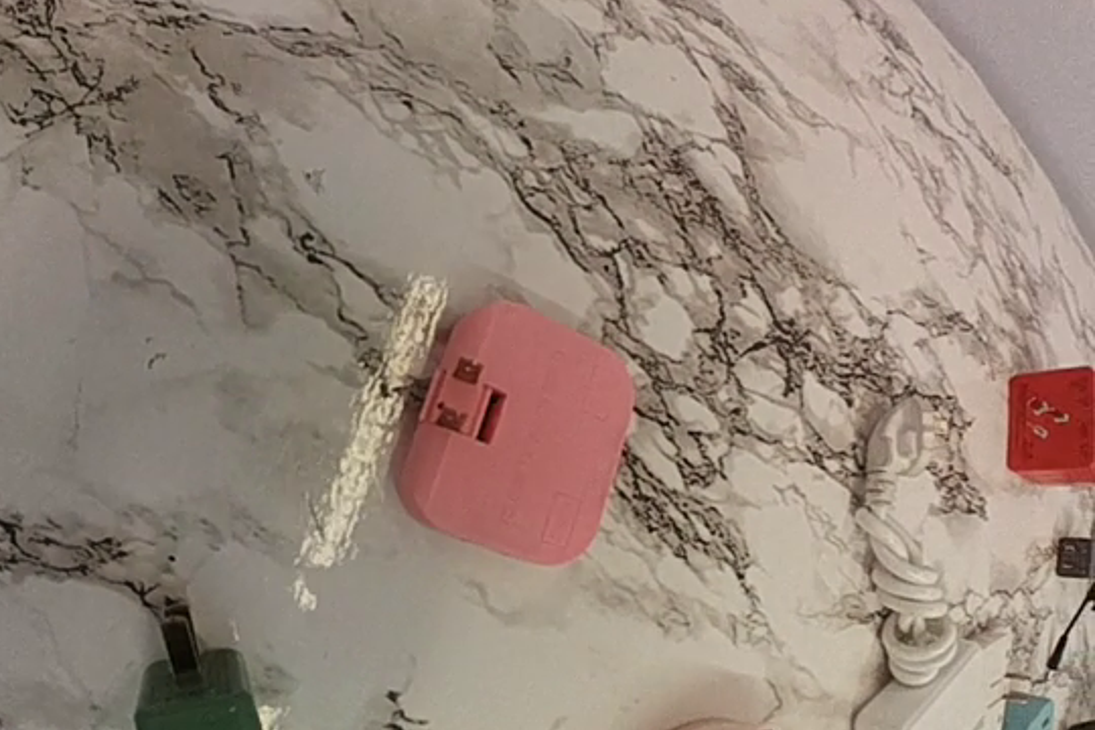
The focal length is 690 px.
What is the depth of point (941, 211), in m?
0.307
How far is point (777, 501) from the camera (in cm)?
23.8
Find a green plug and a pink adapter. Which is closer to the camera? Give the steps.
Green plug: at (195, 696), depth ~ 13.0 cm
Pink adapter: at (520, 434), depth ~ 18.2 cm
Comparison: 13.0 < 18.2
Closer to the camera: green plug
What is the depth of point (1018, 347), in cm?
33.5
